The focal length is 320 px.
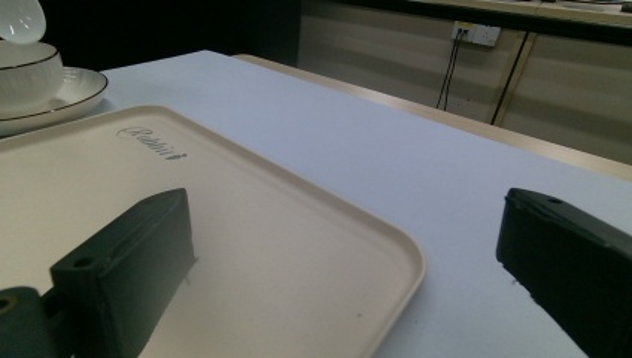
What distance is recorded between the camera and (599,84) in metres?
1.100

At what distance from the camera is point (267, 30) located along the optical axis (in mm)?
1170

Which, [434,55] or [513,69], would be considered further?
[434,55]

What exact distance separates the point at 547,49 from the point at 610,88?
23.6 cm

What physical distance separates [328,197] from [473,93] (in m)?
1.291

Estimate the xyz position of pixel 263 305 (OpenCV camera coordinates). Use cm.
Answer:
(-3.0, 7.4, 19.0)

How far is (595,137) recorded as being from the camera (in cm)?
116.6

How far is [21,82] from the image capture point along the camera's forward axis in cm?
32.2

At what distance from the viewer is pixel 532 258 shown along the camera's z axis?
7.9 centimetres

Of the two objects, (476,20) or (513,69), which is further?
(513,69)

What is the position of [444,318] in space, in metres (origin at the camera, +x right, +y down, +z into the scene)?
(0.077, 0.082, 0.190)

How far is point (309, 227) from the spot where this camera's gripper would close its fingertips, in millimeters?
136

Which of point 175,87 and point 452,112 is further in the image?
point 452,112

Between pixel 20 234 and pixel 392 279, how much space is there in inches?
10.24

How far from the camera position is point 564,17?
34.99 inches

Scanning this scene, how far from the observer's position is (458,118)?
481 mm

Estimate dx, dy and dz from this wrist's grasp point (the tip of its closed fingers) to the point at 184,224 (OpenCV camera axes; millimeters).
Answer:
(-43, 4, -27)

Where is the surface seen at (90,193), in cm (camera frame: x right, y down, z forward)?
(-18.7, 1.1, 26.7)

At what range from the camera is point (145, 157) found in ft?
1.029

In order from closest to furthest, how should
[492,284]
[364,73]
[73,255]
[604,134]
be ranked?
[73,255] → [492,284] → [604,134] → [364,73]

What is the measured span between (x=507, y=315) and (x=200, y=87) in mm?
465

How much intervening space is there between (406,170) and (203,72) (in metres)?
0.394

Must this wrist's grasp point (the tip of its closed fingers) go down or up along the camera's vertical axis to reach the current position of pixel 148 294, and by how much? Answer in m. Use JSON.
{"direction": "down", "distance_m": 0.017}

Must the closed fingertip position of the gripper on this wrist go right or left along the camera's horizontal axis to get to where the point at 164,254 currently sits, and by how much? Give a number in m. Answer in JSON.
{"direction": "left", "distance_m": 0.045}

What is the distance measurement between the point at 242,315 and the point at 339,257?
73 mm

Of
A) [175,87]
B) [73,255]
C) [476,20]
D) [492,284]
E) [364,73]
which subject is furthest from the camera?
[364,73]

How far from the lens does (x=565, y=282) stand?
0.071m
